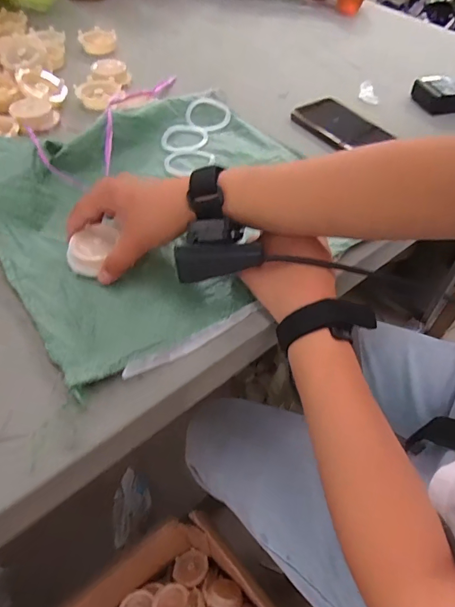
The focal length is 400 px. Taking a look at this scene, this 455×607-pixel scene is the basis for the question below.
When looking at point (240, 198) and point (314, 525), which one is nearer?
point (240, 198)

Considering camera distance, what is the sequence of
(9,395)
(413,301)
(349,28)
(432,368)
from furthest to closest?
(413,301) > (349,28) > (432,368) > (9,395)

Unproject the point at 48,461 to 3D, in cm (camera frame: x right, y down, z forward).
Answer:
(-12.0, 10.9, 27.5)

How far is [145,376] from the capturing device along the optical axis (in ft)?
1.051

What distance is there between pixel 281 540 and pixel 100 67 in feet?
2.149

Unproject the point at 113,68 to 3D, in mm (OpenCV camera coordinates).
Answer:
(-152, -318, 629)

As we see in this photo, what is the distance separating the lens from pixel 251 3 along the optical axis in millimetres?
878

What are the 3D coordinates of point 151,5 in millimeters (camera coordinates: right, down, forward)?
(-132, -550, 858)

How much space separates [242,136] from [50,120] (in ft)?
0.798

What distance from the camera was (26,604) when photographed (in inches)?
29.64

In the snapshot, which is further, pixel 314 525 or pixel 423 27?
pixel 423 27

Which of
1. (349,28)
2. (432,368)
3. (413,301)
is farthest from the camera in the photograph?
(413,301)

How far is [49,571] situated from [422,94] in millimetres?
1101

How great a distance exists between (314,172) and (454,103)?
42.2 cm

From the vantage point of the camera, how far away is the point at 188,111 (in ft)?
1.880

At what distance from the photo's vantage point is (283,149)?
0.521 meters

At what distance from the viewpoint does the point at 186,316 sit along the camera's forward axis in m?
0.350

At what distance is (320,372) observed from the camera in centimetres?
29.5

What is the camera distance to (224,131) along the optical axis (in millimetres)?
560

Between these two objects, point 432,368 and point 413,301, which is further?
point 413,301

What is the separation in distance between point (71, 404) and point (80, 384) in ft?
0.056

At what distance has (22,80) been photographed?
1.918 feet

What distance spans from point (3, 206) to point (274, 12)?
72.3cm
